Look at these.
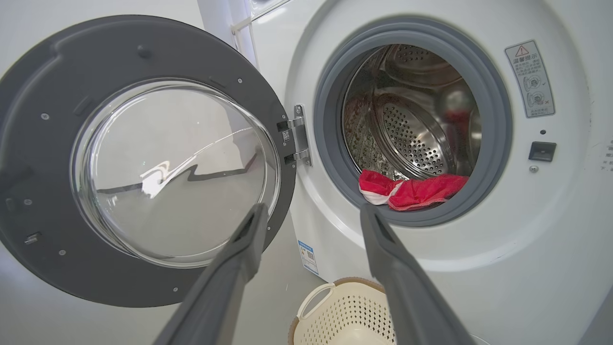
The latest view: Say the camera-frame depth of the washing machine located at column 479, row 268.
332 millimetres
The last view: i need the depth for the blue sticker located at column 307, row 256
693 millimetres
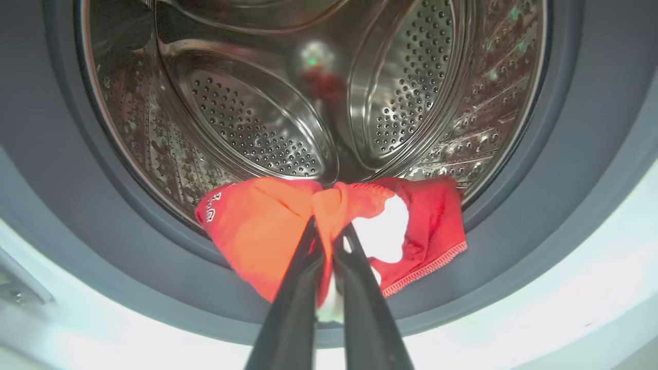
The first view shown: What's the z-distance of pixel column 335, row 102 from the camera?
481 millimetres
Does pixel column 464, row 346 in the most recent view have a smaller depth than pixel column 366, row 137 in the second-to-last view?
Yes
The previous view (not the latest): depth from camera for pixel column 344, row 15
355 millimetres
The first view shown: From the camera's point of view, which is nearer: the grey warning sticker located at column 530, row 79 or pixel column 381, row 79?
The grey warning sticker located at column 530, row 79
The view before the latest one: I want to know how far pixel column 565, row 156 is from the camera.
236 millimetres
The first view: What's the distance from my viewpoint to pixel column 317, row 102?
460 millimetres
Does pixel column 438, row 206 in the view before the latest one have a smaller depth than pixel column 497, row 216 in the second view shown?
No
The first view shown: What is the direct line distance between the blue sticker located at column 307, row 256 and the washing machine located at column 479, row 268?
452 millimetres
